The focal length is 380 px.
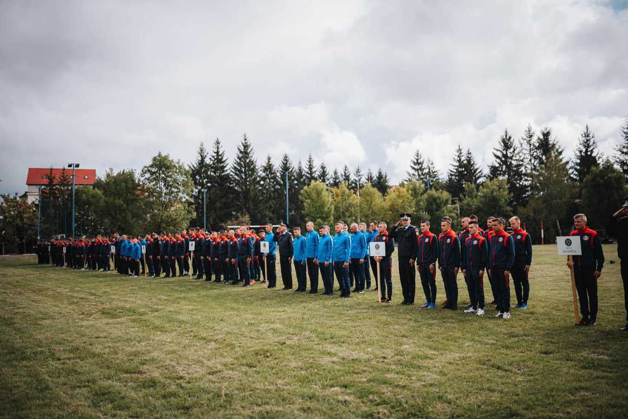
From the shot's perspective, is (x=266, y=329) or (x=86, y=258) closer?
(x=266, y=329)

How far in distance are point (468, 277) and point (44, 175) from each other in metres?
86.6

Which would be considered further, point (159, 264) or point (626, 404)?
point (159, 264)

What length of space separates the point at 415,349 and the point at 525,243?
509 centimetres

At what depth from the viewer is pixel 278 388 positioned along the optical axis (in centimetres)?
505

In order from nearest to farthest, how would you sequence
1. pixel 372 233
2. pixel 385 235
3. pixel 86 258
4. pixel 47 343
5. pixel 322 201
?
1. pixel 47 343
2. pixel 385 235
3. pixel 372 233
4. pixel 86 258
5. pixel 322 201

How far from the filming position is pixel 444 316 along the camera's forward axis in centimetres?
920

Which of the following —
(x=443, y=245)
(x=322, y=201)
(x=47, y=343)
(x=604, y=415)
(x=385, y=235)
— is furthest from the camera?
(x=322, y=201)

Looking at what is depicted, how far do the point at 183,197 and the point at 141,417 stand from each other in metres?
52.6

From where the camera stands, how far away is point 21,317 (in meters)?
9.91

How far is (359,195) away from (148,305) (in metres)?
52.7

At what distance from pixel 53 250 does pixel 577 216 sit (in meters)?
37.0

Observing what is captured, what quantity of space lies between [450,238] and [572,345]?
3936 millimetres

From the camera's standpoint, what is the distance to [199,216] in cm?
6869

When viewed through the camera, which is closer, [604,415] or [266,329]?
[604,415]

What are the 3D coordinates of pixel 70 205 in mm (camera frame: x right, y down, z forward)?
(-42829, -692, 67750)

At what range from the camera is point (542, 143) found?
6272 cm

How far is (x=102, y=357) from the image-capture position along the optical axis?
6.52m

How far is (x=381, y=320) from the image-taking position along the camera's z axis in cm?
882

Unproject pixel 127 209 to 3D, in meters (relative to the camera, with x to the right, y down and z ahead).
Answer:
(-26.61, -0.04, 55.00)

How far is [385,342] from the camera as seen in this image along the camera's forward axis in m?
7.03

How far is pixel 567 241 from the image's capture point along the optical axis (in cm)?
819

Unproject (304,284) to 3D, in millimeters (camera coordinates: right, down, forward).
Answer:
(-357, 2766, 14164)
